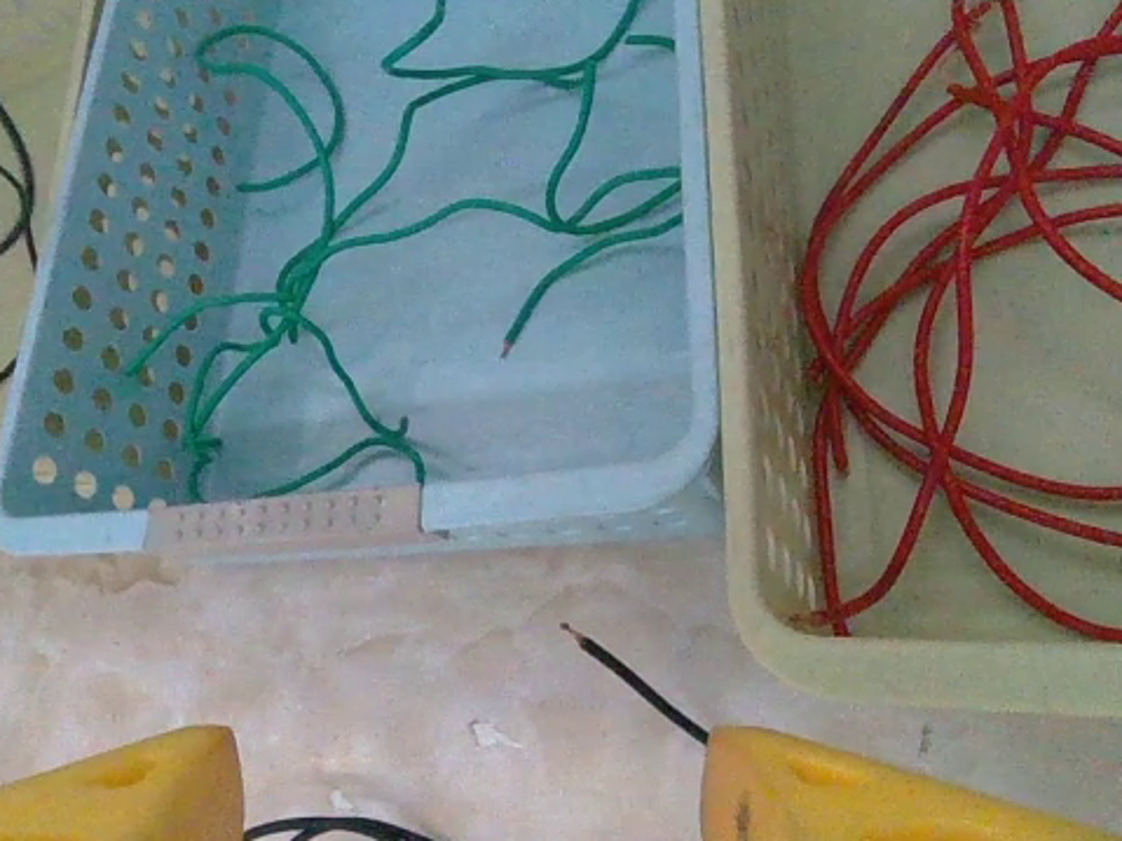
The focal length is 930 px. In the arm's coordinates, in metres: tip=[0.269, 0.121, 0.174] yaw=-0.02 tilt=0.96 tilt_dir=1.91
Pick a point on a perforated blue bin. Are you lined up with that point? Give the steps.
Perforated blue bin: pixel (572, 439)
Where the gripper would land if it went straight down: (763, 808)
Error right in the picture ≈ -0.042 m
Error up in the picture ≈ 0.106 m
Picture right, in the arm's axes = (cos(yaw), sin(yaw)) = (cos(-0.02), sin(-0.02)) = (1.000, -0.020)
Picture up, in the arm's axes = (-sin(yaw), cos(yaw)) = (0.020, 1.000)
Move = error right · picture right + error up · picture up = -0.042 · (1.000, -0.020) + 0.106 · (0.020, 1.000) = (-0.040, 0.107) m
Target = tip + move = (0.269, 0.121) + (-0.040, 0.107) = (0.229, 0.228) m
Distance to move = √((-0.040)² + 0.107²) = 0.114 m
Lined up (within 0.02 m)? 0.114 ≥ 0.02, so no
